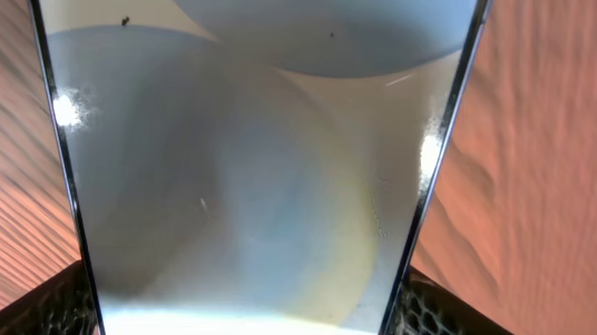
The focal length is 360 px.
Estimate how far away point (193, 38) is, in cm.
6.4
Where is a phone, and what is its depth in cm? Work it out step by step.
Pixel: (256, 70)
Opposite edges: (60, 152), (442, 152)
Size in the image = 442 - 60 = 382 px
Real size ≈ 7.6 cm
Distance = focal length · real size / size in the image = 360 · 7.6 / 382 = 7.2 cm
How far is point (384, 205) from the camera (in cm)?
7.5
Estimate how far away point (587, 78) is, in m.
0.113
